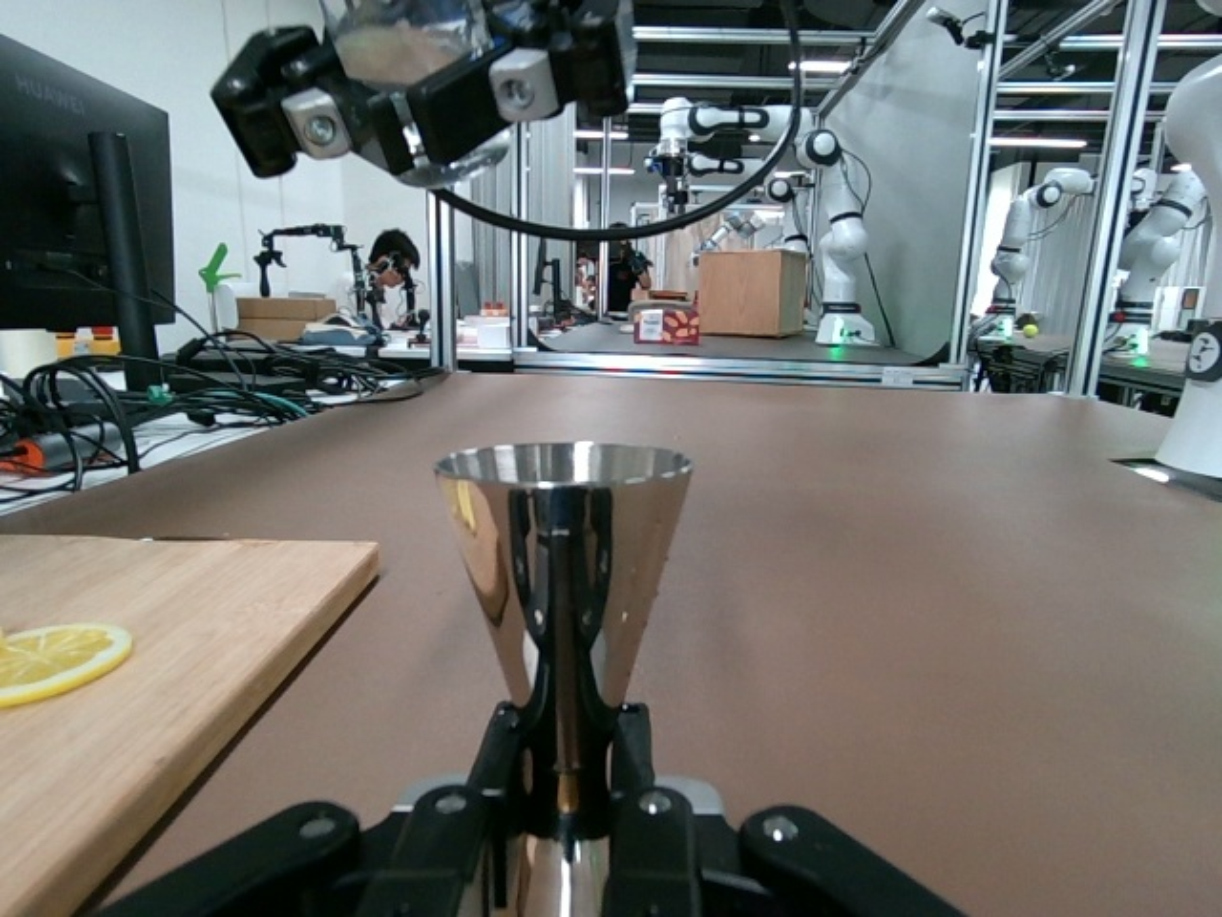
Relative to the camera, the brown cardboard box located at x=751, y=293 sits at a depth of 288.1 cm.
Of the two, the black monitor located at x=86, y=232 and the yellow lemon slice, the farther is the black monitor.
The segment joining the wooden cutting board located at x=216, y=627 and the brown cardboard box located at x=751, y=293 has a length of 276.4 cm.
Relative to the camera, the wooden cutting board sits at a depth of 30.9 cm.
